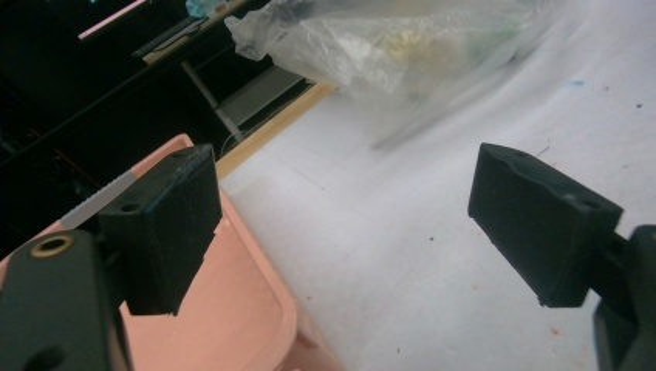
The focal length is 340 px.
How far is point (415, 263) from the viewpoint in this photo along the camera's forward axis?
21.9 centimetres

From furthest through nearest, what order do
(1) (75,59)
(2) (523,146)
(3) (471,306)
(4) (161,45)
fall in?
(1) (75,59) → (4) (161,45) → (2) (523,146) → (3) (471,306)

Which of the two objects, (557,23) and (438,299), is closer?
(438,299)

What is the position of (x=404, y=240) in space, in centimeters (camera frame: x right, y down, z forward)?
(5.3, 3.8, 23.5)

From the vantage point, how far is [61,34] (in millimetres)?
1436

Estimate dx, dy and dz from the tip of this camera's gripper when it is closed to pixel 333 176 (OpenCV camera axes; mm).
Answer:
(0, -4, 215)

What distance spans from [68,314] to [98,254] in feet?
0.053

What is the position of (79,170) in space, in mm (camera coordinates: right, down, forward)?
(-1204, -75, 1611)

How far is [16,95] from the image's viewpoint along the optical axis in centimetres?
145.4

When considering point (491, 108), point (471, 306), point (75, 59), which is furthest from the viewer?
point (75, 59)

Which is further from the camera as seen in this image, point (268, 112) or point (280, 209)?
point (268, 112)

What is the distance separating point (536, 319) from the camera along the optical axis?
167 mm

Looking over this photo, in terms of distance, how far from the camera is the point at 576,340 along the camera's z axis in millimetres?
154

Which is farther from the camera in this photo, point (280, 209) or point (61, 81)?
point (61, 81)

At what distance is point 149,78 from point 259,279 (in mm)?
895

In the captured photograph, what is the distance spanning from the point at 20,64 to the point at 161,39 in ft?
2.389

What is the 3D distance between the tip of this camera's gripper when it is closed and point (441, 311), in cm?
12.7

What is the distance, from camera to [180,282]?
79mm

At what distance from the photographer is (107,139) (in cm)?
158.9

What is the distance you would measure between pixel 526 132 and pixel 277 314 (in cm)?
23.0

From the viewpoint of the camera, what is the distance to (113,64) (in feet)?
5.033

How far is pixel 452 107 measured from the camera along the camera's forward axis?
31.9cm

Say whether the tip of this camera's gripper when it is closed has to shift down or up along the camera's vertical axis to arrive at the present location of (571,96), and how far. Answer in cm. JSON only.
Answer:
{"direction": "up", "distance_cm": 6.6}

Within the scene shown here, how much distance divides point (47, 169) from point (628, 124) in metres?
1.975

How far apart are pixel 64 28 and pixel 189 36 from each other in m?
0.568

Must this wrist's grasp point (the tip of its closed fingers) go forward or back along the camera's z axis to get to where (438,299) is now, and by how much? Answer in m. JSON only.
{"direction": "forward", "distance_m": 0.088}

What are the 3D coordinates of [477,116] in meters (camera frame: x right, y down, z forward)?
(0.130, -0.061, 0.294)
